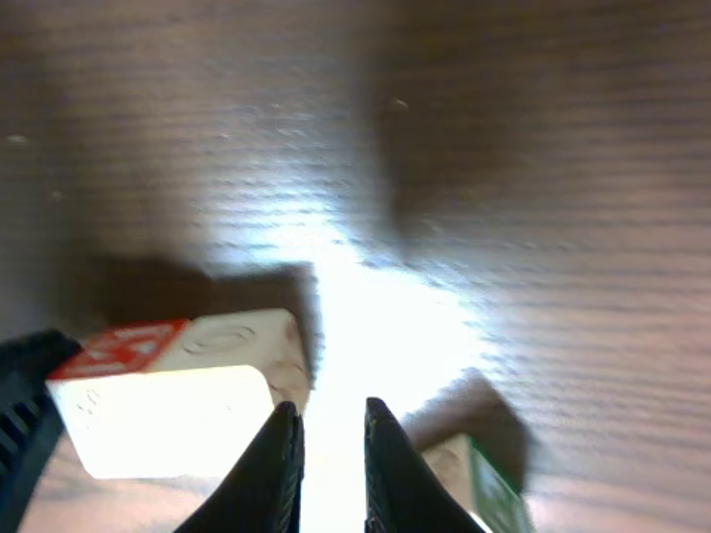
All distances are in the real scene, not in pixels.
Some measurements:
* **line length pixel (25, 348) to pixel (217, 290):** 5.4 cm
* **pixel (520, 348) range from camera:** 12.8 cm
* **pixel (608, 289) depth (from camera):** 11.9 cm
* **3D dist pixel (520, 348) to pixel (412, 376):** 2.9 cm
* **estimated 3D distance, pixel (655, 255) to pixel (37, 33):** 15.9 cm
